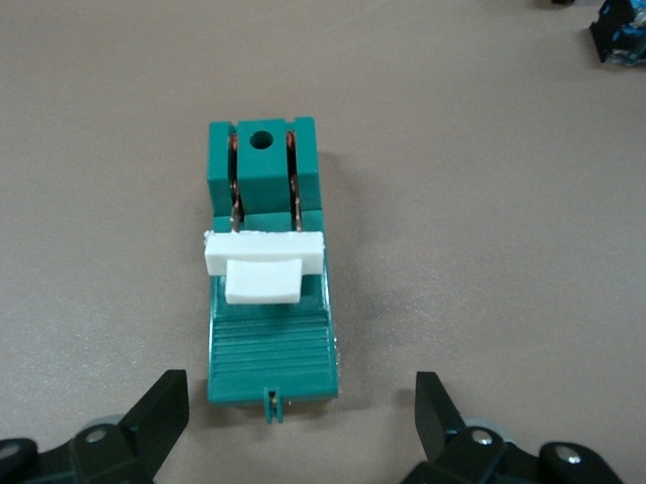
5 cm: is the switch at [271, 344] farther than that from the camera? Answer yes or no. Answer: Yes.
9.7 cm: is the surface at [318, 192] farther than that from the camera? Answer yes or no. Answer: Yes.
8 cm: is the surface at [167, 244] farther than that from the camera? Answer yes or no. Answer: Yes.
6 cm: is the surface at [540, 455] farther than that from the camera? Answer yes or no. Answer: Yes.
